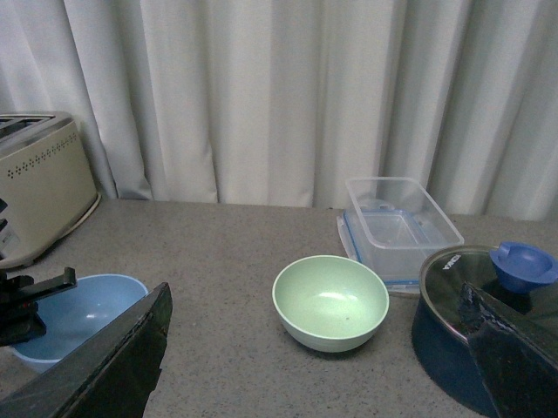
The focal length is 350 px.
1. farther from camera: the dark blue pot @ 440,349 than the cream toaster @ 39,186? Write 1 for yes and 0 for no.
0
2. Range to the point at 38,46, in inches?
21.8 inches
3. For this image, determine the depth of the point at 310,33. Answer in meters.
0.529 meters
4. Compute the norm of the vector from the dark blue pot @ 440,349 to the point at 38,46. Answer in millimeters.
712 millimeters
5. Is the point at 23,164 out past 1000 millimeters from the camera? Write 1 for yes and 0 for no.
0
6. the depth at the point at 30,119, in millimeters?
581 millimeters
